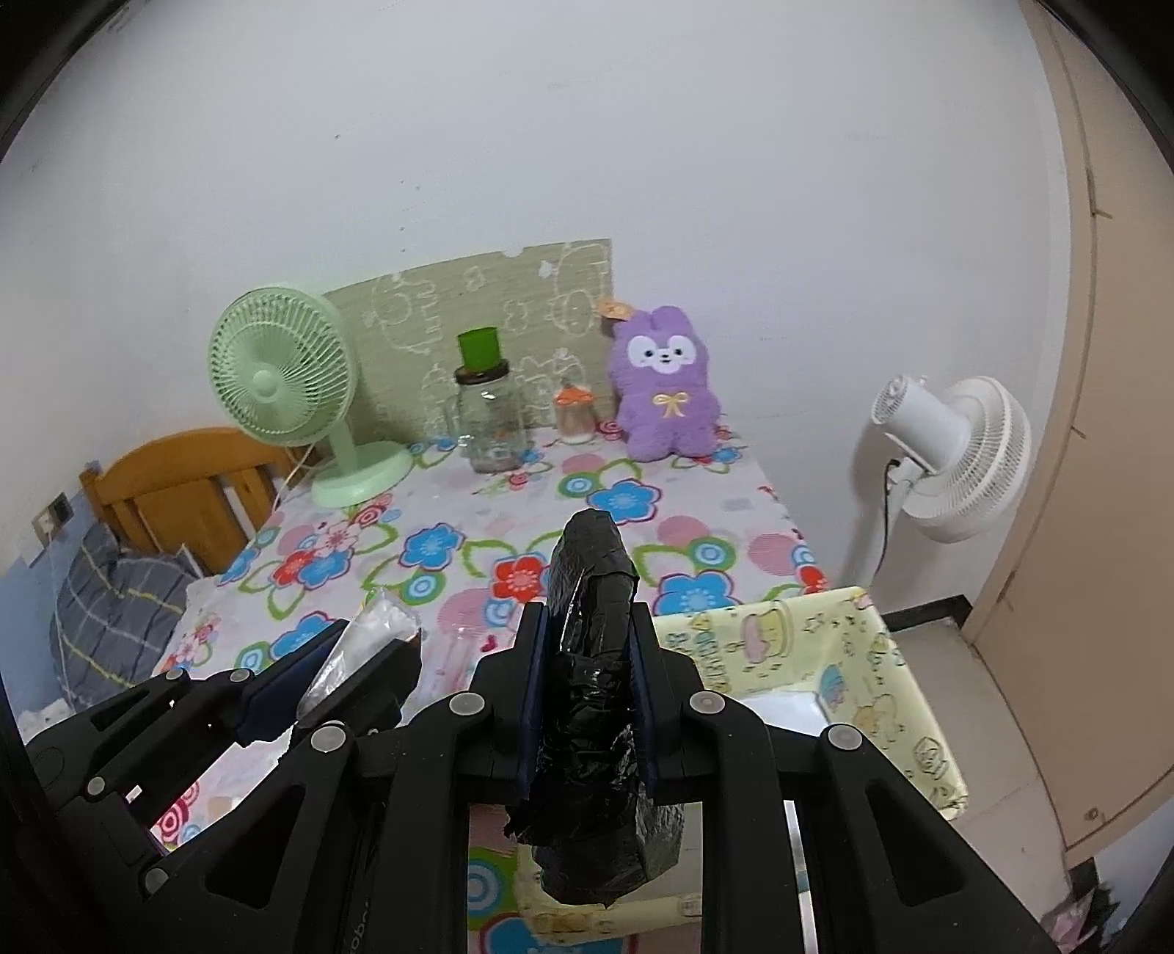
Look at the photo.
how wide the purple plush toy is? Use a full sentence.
Side to side, the width of the purple plush toy is about 11.7 centimetres.
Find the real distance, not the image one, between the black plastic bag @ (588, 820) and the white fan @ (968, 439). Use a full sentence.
A string stretched from the black plastic bag @ (588, 820) to the white fan @ (968, 439) would measure 73.0 centimetres.
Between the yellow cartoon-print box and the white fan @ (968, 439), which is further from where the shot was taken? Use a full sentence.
Between the white fan @ (968, 439) and the yellow cartoon-print box, the greater distance from the camera belongs to the white fan.
